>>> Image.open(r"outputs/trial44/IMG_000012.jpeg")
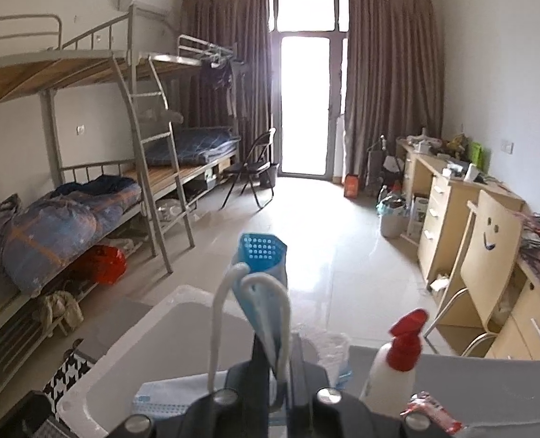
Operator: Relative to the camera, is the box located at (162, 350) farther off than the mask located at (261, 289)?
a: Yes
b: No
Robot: a
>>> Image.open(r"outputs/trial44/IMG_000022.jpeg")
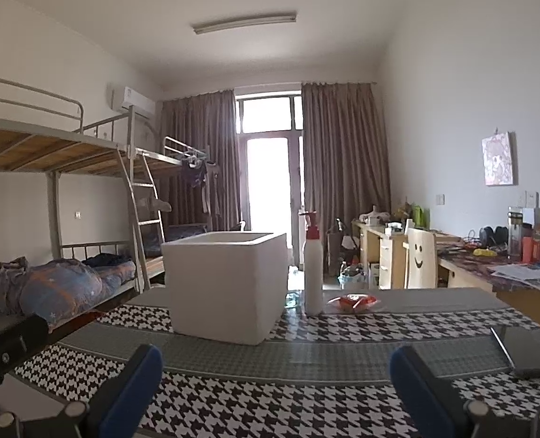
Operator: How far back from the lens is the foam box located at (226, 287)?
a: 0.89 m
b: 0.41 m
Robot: b
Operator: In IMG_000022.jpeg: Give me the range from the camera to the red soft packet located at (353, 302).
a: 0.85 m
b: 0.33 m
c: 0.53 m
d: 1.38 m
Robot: c
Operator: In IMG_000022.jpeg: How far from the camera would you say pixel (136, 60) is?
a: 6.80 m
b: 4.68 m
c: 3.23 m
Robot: c
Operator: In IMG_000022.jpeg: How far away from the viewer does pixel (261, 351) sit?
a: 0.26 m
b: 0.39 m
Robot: b
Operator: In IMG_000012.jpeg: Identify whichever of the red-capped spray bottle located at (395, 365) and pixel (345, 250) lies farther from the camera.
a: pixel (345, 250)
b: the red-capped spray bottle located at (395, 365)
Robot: a
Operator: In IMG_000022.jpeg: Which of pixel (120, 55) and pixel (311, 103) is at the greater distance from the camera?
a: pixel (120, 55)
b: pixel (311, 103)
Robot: b
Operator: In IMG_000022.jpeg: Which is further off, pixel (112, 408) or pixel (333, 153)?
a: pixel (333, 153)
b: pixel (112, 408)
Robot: a
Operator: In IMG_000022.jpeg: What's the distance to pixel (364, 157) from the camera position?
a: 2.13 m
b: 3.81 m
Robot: b
